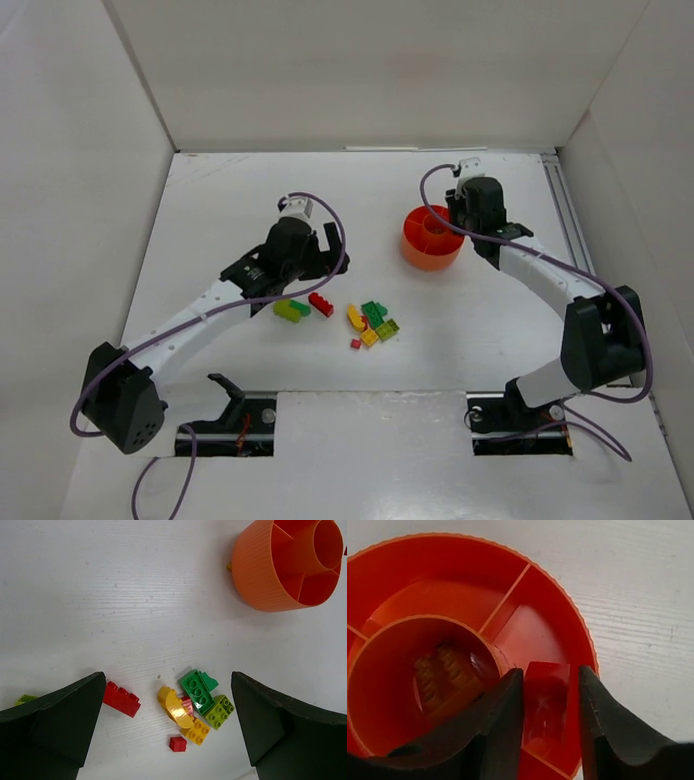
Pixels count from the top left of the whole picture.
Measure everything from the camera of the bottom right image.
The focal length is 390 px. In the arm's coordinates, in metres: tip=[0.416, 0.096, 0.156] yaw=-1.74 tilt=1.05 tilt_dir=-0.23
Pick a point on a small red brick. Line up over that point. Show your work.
Small red brick: at (546, 706)
Going straight down, the gripper lands at: (550, 675)
Offset right in the image ≈ -0.001 m
Offset up in the image ≈ -0.011 m
Image right, in the arm's axes = (cos(yaw), sin(yaw)) = (cos(-1.74), sin(-1.74)) = (-0.168, -0.986)
Image up, in the arm's axes = (-sin(yaw), cos(yaw)) = (0.986, -0.168)
Move = offset right * image right + offset up * image up = -0.001 * (-0.168, -0.986) + (-0.011) * (0.986, -0.168) = (-0.011, 0.003) m
New position = tip + move = (0.416, 0.096) + (-0.011, 0.003) = (0.405, 0.099) m
Distance to move = sqrt((-0.011)^2 + 0.003^2) = 0.011 m
Lined up before moving (within 0.02 m)? 0.011 < 0.02, so yes
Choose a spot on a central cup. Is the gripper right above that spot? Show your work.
Central cup: at (382, 691)
Going straight down, the gripper lands at: (550, 675)
Offset right in the image ≈ -0.074 m
Offset up in the image ≈ -0.006 m
Image right, in the arm's axes = (cos(yaw), sin(yaw)) = (cos(-1.74), sin(-1.74)) = (-0.168, -0.986)
Image up, in the arm's axes = (-sin(yaw), cos(yaw)) = (0.986, -0.168)
Move = offset right * image right + offset up * image up = -0.074 * (-0.168, -0.986) + (-0.006) * (0.986, -0.168) = (0.007, 0.074) m
New position = tip + move = (0.416, 0.096) + (0.007, 0.074) = (0.423, 0.170) m
Distance to move = sqrt(0.007^2 + 0.074^2) = 0.074 m
Lined up (within 0.02 m)? 0.074 >= 0.02, so no
